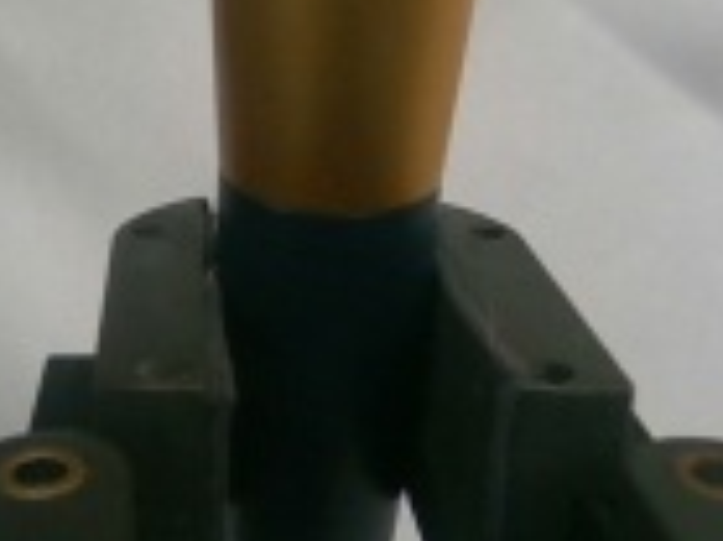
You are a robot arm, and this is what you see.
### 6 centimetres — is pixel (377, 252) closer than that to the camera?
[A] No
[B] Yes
[A] No

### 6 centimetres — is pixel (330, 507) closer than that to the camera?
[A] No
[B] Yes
[A] No

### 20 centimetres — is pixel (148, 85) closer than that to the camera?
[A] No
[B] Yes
[A] No

